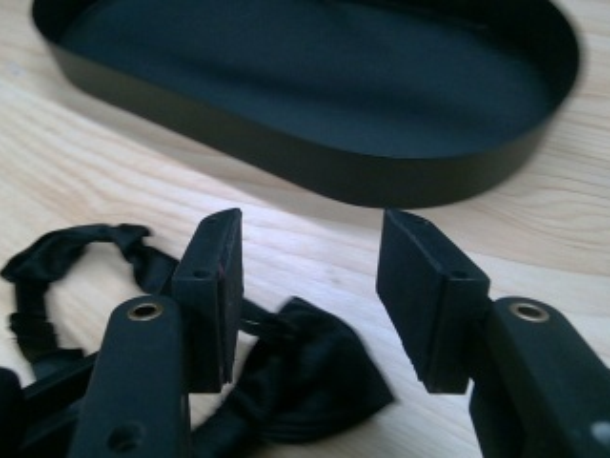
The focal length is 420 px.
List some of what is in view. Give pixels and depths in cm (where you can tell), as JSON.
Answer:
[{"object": "tie", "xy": [294, 376]}, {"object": "tray wall", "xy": [349, 182], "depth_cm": 16.4}]

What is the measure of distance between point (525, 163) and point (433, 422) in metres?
0.112

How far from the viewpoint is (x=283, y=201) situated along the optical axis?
177 millimetres

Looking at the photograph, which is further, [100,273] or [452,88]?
[452,88]

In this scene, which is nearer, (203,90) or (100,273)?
(100,273)

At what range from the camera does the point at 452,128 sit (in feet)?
0.639

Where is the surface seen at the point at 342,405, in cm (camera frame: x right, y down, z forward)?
(1.0, 5.0, 11.7)

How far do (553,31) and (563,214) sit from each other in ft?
0.299

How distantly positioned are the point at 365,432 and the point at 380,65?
0.587 ft

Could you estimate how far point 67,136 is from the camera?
206 mm

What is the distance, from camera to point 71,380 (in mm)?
63

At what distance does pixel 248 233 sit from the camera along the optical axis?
0.169m

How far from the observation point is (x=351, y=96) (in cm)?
21.1

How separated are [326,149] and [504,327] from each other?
0.328 feet

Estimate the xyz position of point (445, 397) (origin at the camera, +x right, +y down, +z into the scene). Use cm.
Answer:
(4.3, 5.3, 13.2)

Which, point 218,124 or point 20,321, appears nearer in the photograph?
point 20,321

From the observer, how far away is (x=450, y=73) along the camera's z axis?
0.714 feet

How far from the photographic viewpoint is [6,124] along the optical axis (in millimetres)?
213
